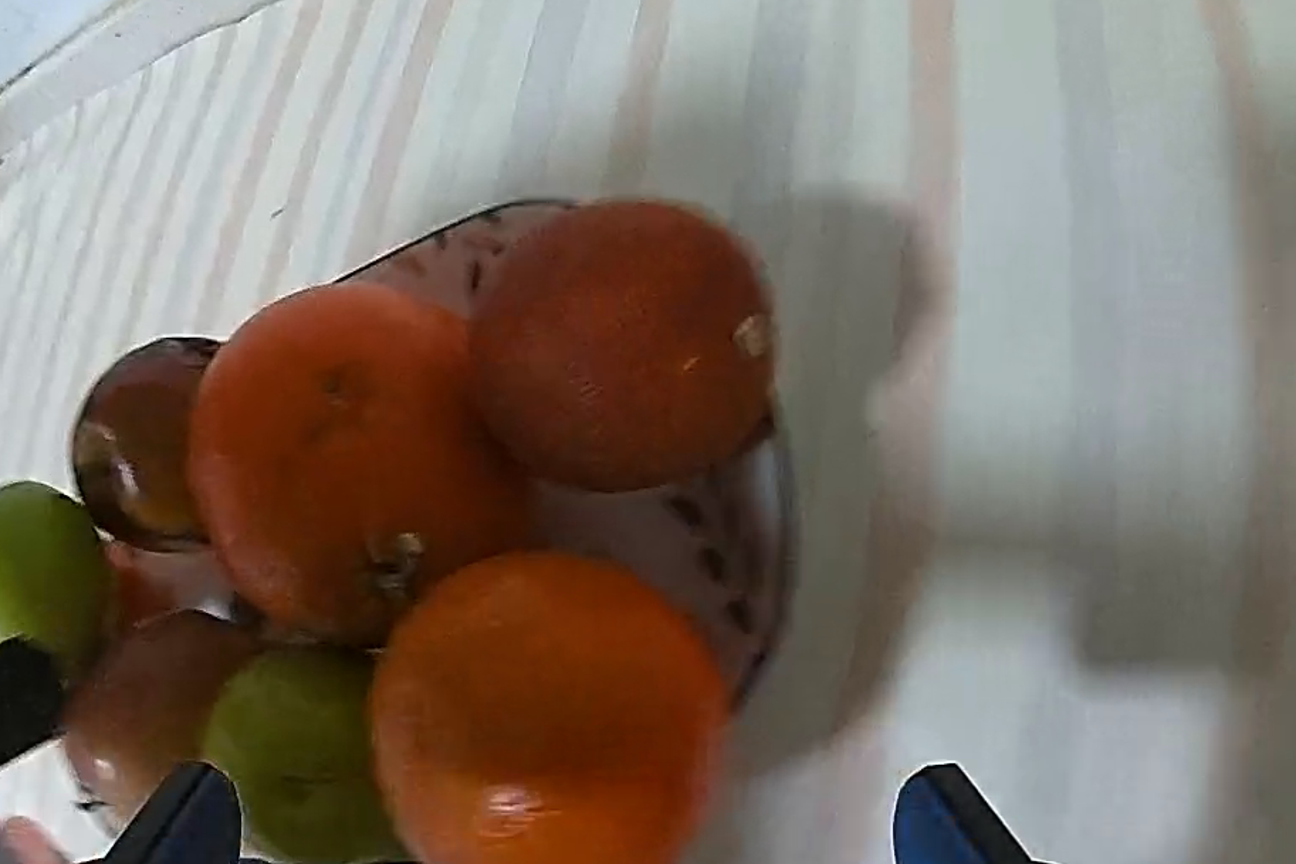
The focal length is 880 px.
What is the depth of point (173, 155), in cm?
36.2
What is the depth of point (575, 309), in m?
0.14
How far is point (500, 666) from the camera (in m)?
0.13
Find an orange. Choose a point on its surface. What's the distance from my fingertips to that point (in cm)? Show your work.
Where the fingertips would meet: at (570, 773), depth ≈ 12.9 cm
Orange: at (550, 725), depth ≈ 12.9 cm
Forward = object depth - fingertip depth = 12.9 - 12.9 = 0.0 cm
Right of the fingertips ≈ -0.3 cm
Down from the fingertips ≈ -0.7 cm
Straight-line distance = √(forward² + right² + down²) = √(0.0² + (-0.3)² + (-0.7)²) = 0.8 cm
